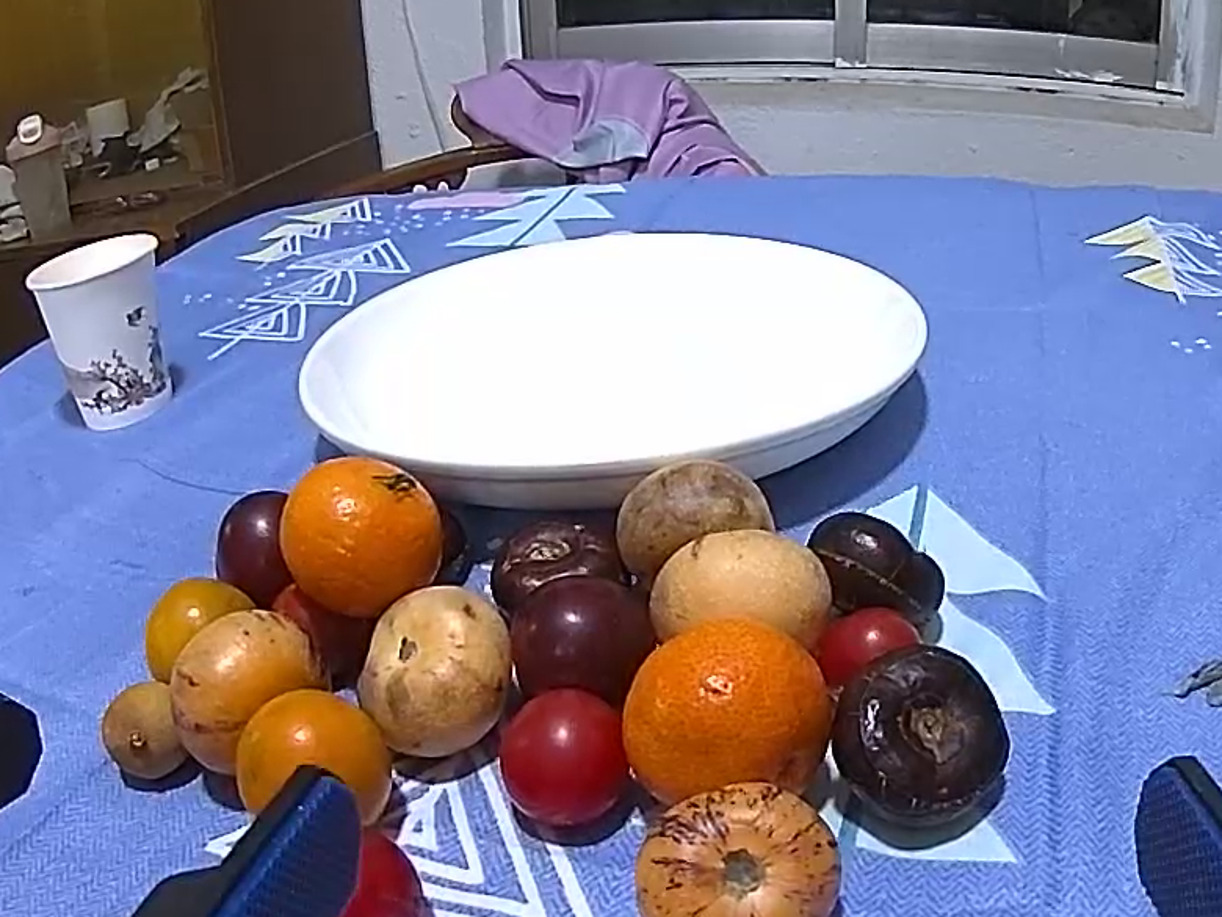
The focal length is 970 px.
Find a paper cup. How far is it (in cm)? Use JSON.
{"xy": [99, 289], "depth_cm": 37.4}
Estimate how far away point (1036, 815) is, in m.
0.217
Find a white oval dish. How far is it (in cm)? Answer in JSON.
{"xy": [542, 373], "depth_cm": 42.3}
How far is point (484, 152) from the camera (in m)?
1.256
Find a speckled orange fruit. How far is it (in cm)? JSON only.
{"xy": [726, 699], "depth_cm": 20.0}
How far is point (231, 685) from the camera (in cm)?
20.8
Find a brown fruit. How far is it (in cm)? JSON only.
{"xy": [246, 657], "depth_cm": 21.2}
